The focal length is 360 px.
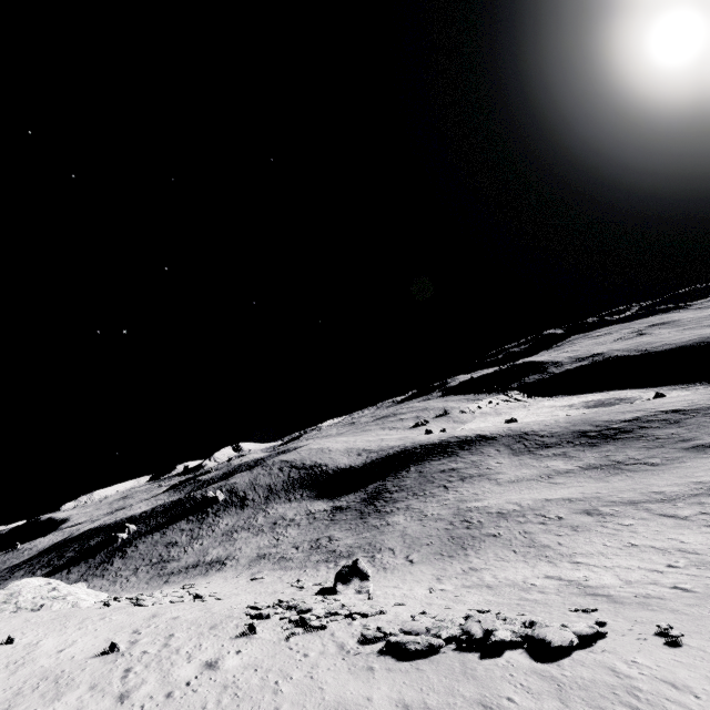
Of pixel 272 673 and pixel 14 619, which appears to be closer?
pixel 272 673

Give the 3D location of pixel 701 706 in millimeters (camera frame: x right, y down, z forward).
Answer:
(9491, 9612, 9719)

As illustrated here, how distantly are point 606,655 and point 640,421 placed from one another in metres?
60.6

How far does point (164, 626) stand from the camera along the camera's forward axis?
21078mm

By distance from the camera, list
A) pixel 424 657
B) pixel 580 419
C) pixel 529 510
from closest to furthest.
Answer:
pixel 424 657 < pixel 529 510 < pixel 580 419

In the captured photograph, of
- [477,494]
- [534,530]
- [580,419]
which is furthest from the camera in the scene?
[580,419]

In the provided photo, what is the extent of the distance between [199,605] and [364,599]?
12.9 meters

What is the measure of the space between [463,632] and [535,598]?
7.69 m

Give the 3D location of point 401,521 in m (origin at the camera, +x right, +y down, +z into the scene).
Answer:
(6.03, 21.87, 46.50)

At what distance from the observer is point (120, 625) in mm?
21969

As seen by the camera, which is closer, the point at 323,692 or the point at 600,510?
the point at 323,692

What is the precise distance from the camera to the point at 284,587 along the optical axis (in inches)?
1325

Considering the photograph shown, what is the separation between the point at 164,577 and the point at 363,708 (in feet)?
216

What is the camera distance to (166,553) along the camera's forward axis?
242 ft

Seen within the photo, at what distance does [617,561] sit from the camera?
2259 centimetres

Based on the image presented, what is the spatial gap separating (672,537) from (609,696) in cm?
1923

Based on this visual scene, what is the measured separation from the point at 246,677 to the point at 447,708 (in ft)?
26.3

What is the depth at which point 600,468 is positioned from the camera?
154ft

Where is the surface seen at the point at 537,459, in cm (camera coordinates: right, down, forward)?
(2986, 1716, 5809)

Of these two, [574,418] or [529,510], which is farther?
[574,418]

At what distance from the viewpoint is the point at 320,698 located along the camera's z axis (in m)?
12.2

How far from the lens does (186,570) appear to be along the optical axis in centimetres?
6094

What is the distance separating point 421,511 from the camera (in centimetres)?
4791
